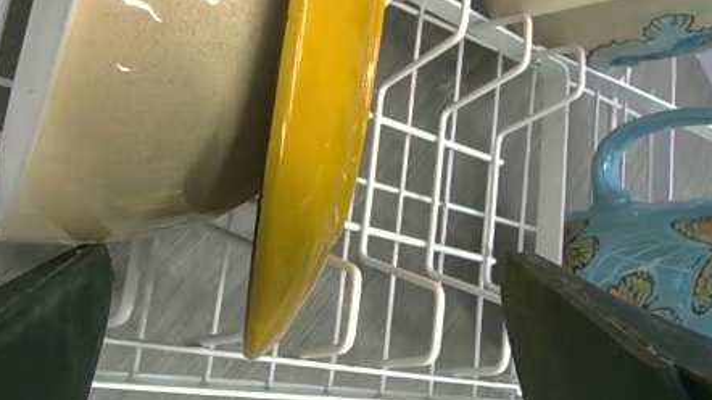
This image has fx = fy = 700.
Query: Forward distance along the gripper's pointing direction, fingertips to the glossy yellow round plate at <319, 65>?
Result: 0.5 inches
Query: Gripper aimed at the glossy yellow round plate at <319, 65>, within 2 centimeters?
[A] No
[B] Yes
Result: A
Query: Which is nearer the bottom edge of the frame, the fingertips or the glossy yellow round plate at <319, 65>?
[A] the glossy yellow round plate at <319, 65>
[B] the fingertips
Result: B
